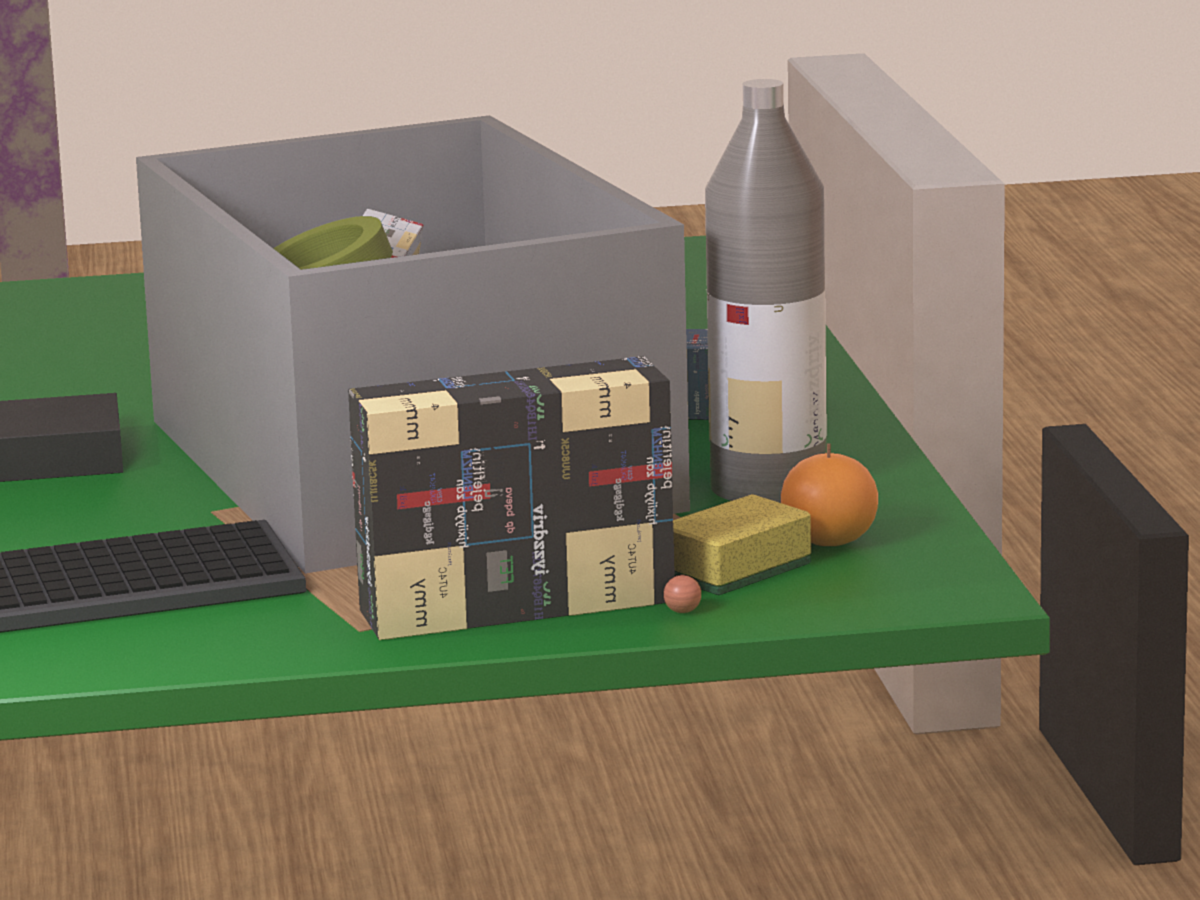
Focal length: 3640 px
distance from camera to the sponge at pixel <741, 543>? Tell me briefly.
The camera sees the sponge at pixel <741, 543> at a depth of 2.54 meters.

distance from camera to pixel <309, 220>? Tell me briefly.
The camera sees pixel <309, 220> at a depth of 2.94 meters.

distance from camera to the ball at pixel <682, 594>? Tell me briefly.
The camera sees the ball at pixel <682, 594> at a depth of 2.49 meters.

